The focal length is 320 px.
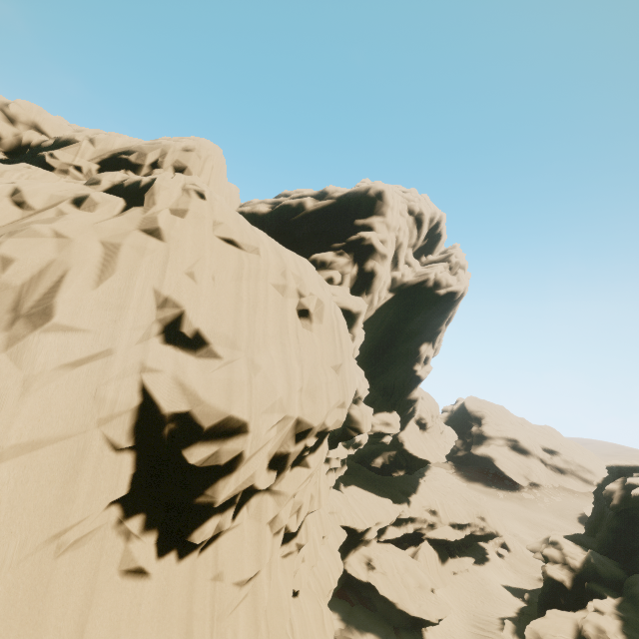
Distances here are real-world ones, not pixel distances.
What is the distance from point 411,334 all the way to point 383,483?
23600mm

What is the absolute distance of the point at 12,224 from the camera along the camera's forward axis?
10055mm

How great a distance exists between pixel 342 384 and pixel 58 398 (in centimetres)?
994

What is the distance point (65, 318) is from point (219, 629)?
9280 millimetres

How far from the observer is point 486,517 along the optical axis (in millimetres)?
47844

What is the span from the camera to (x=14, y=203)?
1138cm

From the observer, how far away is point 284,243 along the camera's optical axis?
3005 cm

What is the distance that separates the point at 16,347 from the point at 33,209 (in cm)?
790

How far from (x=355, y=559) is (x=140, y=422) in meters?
34.1

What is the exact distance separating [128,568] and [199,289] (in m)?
7.60

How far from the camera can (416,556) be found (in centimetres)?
3953

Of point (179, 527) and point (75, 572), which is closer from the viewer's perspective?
point (75, 572)

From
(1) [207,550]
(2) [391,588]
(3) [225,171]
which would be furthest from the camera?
(2) [391,588]

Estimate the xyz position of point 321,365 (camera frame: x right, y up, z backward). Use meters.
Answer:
(0.11, -1.98, -13.62)

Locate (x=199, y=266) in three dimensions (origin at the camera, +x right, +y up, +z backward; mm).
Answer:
(-3980, 1767, -10570)

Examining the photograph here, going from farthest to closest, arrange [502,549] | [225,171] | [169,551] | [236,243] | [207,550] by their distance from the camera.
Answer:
1. [502,549]
2. [225,171]
3. [236,243]
4. [207,550]
5. [169,551]

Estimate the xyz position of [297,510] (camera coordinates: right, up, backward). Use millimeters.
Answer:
(-882, -7504, -12539)

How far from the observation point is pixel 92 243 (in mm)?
9344

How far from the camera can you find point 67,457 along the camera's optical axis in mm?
7230

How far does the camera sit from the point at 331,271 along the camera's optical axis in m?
27.3

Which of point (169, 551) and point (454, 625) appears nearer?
point (169, 551)

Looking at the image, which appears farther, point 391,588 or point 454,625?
point 454,625

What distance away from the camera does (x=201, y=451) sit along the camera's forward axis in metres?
8.95
